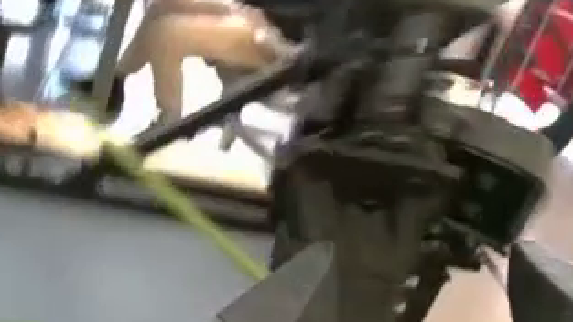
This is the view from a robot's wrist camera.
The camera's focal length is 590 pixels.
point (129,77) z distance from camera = 2.165 m
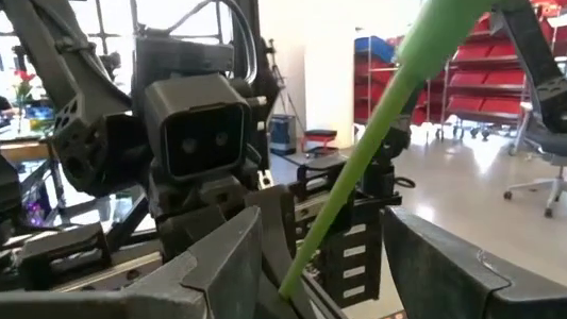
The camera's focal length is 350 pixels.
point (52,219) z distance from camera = 2.254 m
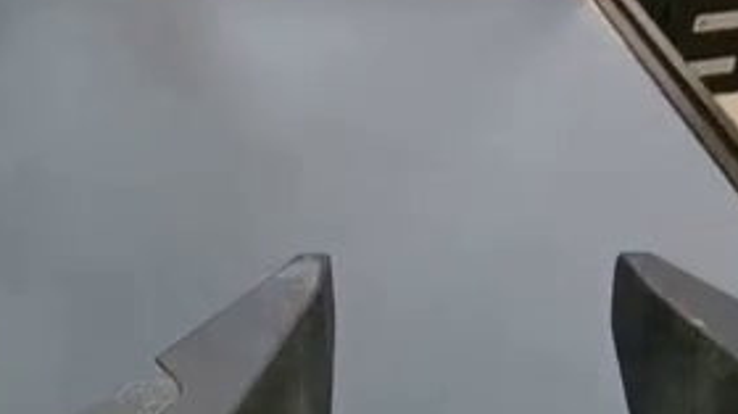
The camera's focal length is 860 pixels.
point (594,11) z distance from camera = 0.412 m
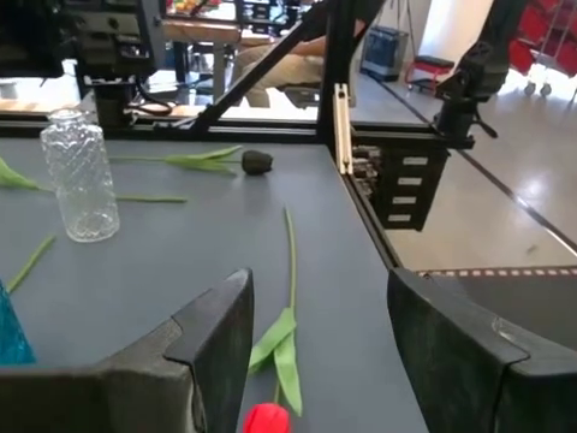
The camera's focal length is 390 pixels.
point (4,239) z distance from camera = 0.403 m
